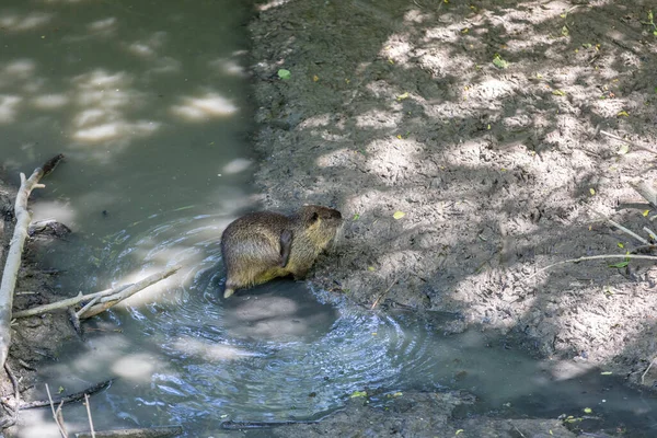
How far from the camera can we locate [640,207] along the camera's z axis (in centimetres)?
1112

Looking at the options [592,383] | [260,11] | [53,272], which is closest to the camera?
[592,383]

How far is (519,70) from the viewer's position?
13328 mm

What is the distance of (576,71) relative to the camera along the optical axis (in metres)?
13.2

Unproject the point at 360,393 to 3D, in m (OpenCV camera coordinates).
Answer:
(0.19, 1.01, 9.29)

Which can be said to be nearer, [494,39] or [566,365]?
[566,365]

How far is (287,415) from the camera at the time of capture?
29.5ft

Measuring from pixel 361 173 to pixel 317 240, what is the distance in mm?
1393

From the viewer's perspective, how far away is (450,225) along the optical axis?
1148cm

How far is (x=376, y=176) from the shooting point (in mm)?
12281

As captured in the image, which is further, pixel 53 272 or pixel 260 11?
pixel 260 11

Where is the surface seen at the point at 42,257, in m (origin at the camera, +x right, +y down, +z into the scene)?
(-2.02, 0.27, 11.36)

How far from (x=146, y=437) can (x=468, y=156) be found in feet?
14.5

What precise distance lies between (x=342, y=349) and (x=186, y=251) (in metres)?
2.03

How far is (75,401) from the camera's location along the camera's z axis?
9031 millimetres

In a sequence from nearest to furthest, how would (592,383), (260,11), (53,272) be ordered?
(592,383) → (53,272) → (260,11)

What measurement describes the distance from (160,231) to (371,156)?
1.81m

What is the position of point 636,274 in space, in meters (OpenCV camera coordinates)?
(1.96, 0.35, 10.28)

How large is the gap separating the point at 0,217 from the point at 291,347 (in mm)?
2926

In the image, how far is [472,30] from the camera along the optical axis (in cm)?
1420

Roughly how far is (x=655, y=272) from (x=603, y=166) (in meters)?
1.70

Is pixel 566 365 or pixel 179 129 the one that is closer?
pixel 566 365

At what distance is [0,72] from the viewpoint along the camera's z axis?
1493 cm
